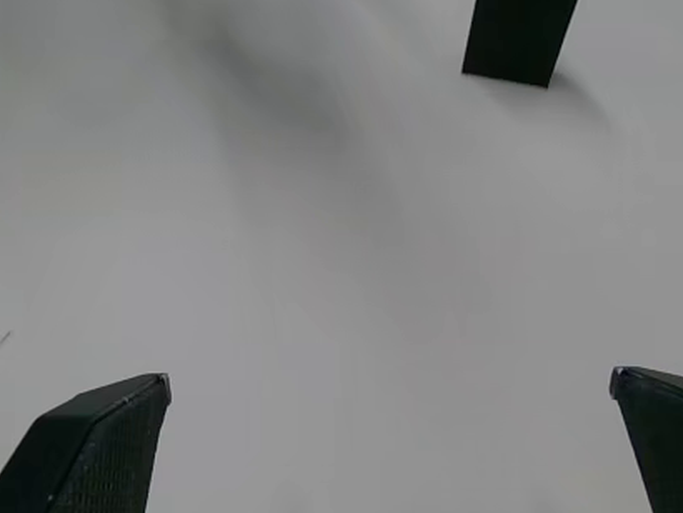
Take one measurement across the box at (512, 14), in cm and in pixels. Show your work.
True span ~ 4.1 cm
Edges: (475, 7), (567, 26)
Span in pixels = sqrt((567 - 475)**2 + (26 - 7)**2) = 94 px
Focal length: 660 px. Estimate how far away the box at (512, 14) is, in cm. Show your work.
Depth = focal length * true span / span in pixels = 660 * 4.1 / 94 = 28.8 cm
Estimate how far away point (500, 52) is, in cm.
30.6
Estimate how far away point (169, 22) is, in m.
0.333
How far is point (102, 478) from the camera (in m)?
0.075
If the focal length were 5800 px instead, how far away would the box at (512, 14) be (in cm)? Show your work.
Depth = focal length * true span / span in pixels = 5800 * 4.1 / 94 = 253.0 cm
